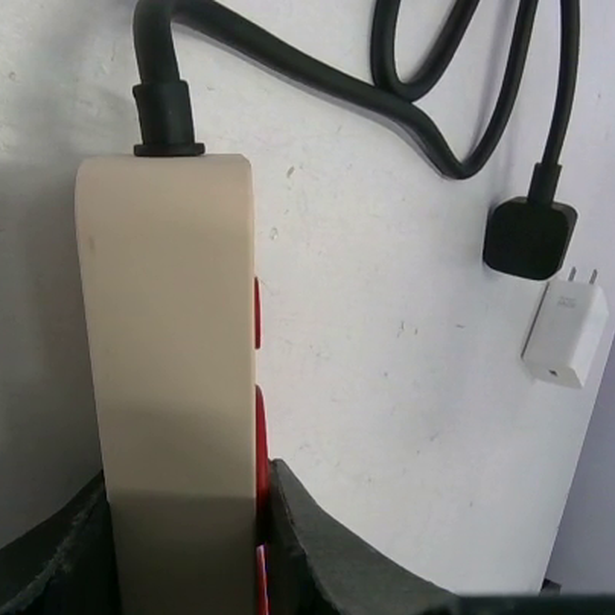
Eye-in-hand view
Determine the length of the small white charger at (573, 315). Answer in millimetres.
close to 66 millimetres
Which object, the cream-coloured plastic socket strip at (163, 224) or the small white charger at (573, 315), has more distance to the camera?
The small white charger is further.
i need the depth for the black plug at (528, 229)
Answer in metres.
The depth is 0.275 metres.
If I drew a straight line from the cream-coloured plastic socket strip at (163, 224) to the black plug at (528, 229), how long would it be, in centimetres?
They're about 24.2 centimetres apart.
